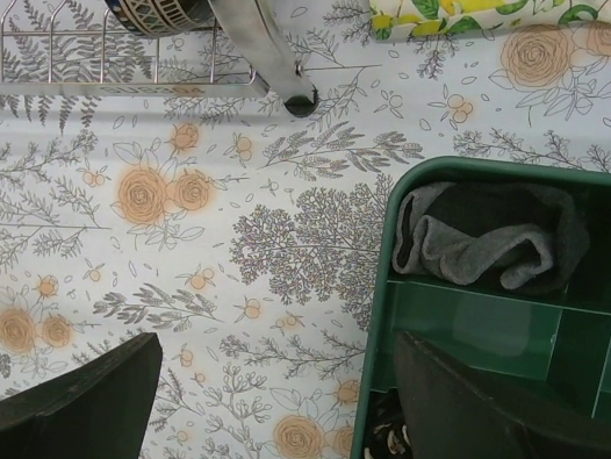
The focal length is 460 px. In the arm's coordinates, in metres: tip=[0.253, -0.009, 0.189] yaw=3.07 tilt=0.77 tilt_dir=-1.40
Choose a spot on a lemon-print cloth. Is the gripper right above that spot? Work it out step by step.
Lemon-print cloth: at (397, 20)
Going straight down, the gripper lands at: (338, 278)
Offset right in the picture: about 0.036 m
Offset up in the picture: about 0.158 m
Picture right, in the arm's axes = (cos(yaw), sin(yaw)) = (cos(3.07), sin(3.07)) = (-0.997, 0.072)
Picture up, in the arm's axes = (-sin(yaw), cos(yaw)) = (-0.072, -0.997)
Move = offset right * picture right + offset up * picture up = 0.036 * (-0.997, 0.072) + 0.158 * (-0.072, -0.997) = (-0.047, -0.155) m
Target = tip + move = (0.253, -0.009) + (-0.047, -0.155) = (0.206, -0.164) m
Distance to move = sqrt((-0.047)^2 + (-0.155)^2) = 0.162 m
Lined up (within 0.02 m)? 0.162 >= 0.02, so no
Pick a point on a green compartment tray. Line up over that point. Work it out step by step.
Green compartment tray: at (570, 345)
Going straight down, the gripper lands at: (338, 278)
Offset right in the picture: about 0.141 m
Offset up in the picture: about -0.033 m
Picture right, in the arm's axes = (cos(yaw), sin(yaw)) = (cos(3.07), sin(3.07)) = (-0.997, 0.072)
Picture up, in the arm's axes = (-sin(yaw), cos(yaw)) = (-0.072, -0.997)
Move = offset right * picture right + offset up * picture up = 0.141 * (-0.997, 0.072) + (-0.033) * (-0.072, -0.997) = (-0.138, 0.043) m
Target = tip + move = (0.253, -0.009) + (-0.138, 0.043) = (0.115, 0.034) m
Distance to move = sqrt((-0.138)^2 + 0.043^2) = 0.145 m
Lined up already (within 0.02 m)? 0.145 >= 0.02, so no
